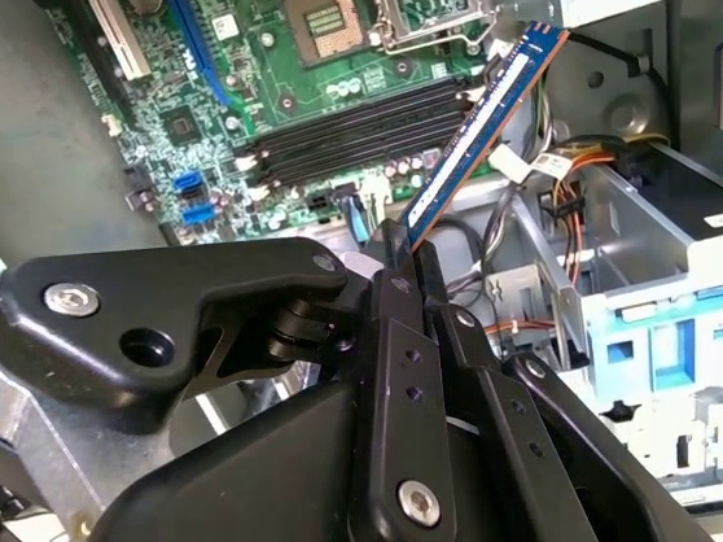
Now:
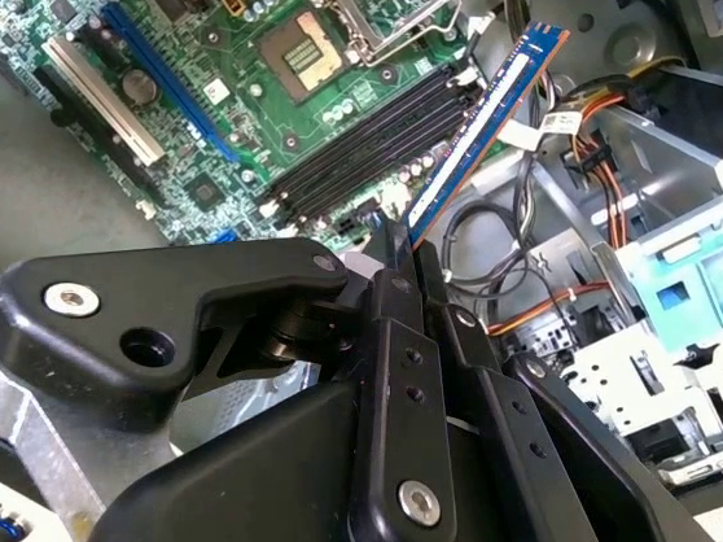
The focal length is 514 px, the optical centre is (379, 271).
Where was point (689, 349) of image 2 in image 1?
[616, 404]
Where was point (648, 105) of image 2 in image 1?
[634, 173]
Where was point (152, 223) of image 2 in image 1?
[114, 141]
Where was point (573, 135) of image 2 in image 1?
[558, 180]
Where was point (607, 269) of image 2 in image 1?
[558, 312]
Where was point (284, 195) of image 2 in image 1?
[265, 154]
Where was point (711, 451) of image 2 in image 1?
hidden
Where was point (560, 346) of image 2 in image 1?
hidden
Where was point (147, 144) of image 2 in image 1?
[134, 57]
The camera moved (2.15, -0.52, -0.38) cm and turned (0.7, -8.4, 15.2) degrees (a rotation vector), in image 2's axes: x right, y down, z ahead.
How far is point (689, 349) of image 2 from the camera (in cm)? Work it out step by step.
In image 1: (616, 404)
Lens distortion: small
Corrected for the turn = (616, 404) rotated by (-0.7, 8.4, -15.2) degrees = (746, 339)
Disparity in x = 746 - 689 = 57 px
Pixels from centre = 746 - 379 = 367 px
Depth = (focal length * move right - pixels from centre * move ahead) / disparity = (514 * 2.15 - 367 * (-0.38)) / 57 = (1105.1 - (-139.46)) / 57 = 1244.56 / 57 = 21.8 cm
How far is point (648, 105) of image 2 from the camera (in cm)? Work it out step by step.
In image 1: (634, 173)
Lens distortion: small
Corrected for the turn = (634, 173) rotated by (-0.7, 8.4, -15.2) degrees = (696, 92)
Disparity in x = 696 - 648 = 48 px
Pixels from centre = 696 - 379 = 317 px
Depth = (focal length * move right - pixels from centre * move ahead) / disparity = (514 * 2.15 - 317 * (-0.38)) / 48 = (1105.1 - (-120.46)) / 48 = 1225.56 / 48 = 25.5 cm
